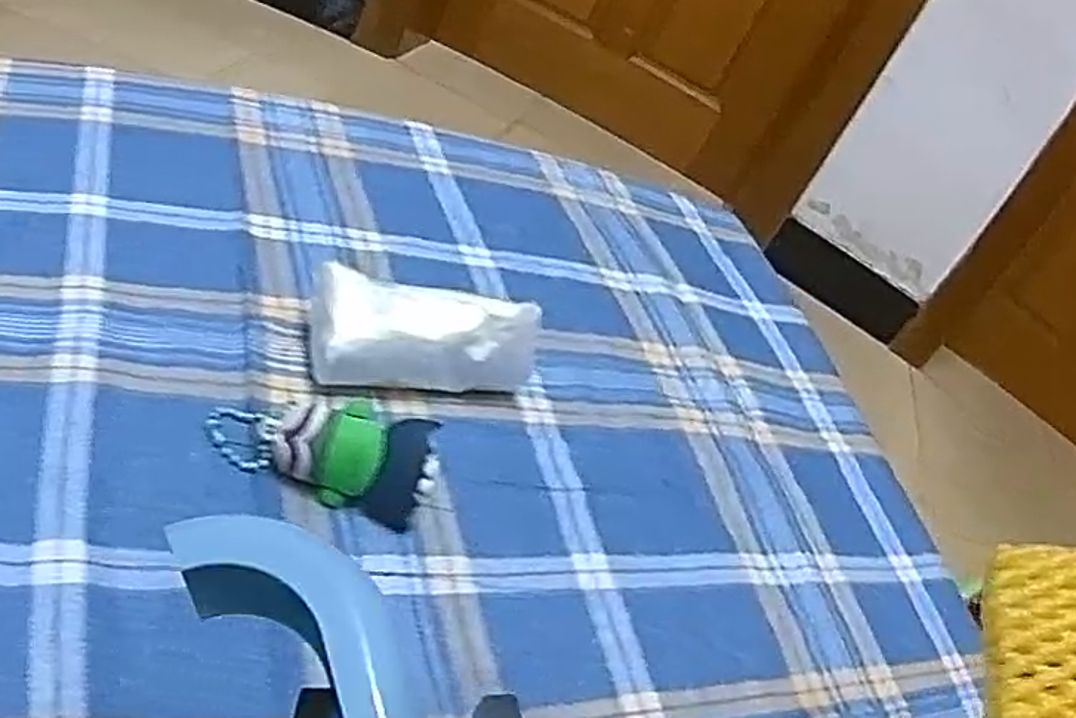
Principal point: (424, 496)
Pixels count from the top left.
What is the 3D position of the white plastic packet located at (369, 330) relative to the camera, given as x, y, z in mm with axes x right, y down, z forward? -> -15, -46, 268
